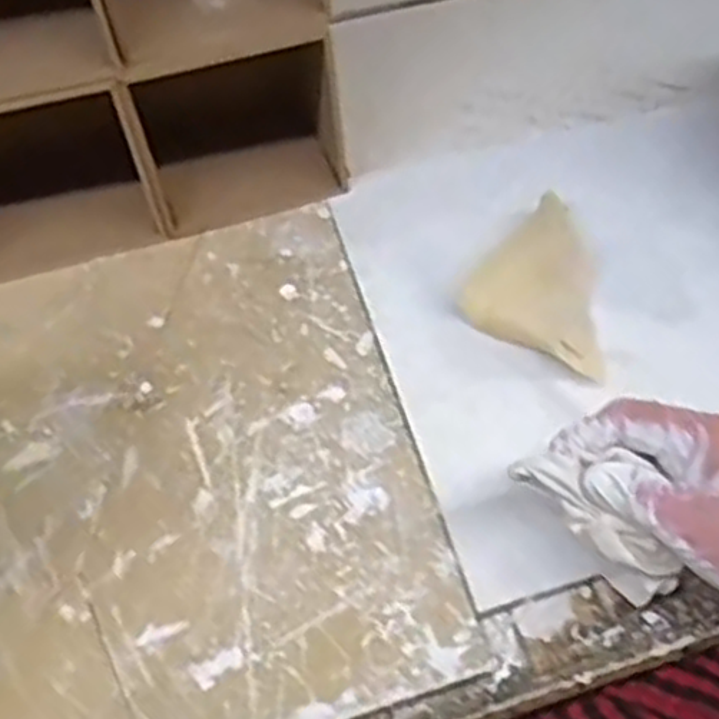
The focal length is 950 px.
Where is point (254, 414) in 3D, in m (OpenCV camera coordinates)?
(-0.052, 0.028, 0.499)

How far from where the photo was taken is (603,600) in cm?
42.0

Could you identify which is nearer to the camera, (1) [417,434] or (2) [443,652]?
(2) [443,652]

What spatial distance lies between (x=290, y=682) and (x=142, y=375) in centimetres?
18.8

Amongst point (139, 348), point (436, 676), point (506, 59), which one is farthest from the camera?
point (506, 59)

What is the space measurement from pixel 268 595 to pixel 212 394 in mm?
120

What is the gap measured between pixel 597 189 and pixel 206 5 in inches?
9.70

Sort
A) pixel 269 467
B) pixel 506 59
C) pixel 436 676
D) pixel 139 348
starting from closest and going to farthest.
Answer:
pixel 436 676 → pixel 269 467 → pixel 139 348 → pixel 506 59

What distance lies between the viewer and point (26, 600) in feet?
1.460

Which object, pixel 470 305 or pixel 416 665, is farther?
pixel 470 305

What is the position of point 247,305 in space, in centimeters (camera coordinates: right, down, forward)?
(-6.1, -3.0, 54.6)

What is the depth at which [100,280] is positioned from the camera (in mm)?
565

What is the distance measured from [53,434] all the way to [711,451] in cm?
32.1

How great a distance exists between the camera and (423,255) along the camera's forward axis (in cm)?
55.7

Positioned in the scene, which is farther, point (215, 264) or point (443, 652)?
point (215, 264)

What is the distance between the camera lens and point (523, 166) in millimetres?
603

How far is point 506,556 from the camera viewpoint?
1.423 ft

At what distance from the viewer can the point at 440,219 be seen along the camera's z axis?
22.60 inches

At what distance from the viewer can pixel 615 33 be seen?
2.268ft

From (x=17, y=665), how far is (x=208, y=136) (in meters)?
0.327

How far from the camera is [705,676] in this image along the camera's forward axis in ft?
1.538

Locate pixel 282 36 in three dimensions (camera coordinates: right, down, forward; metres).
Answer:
(-0.039, -0.169, 0.507)

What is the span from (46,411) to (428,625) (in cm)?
22.8
